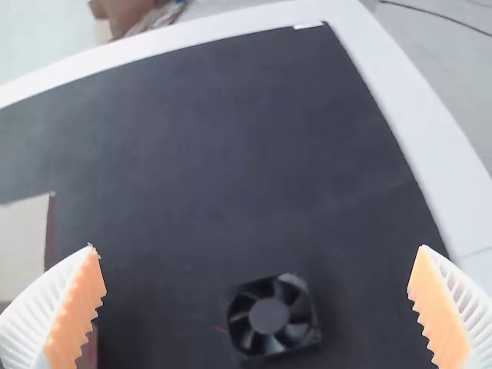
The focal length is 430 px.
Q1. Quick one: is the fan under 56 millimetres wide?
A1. no

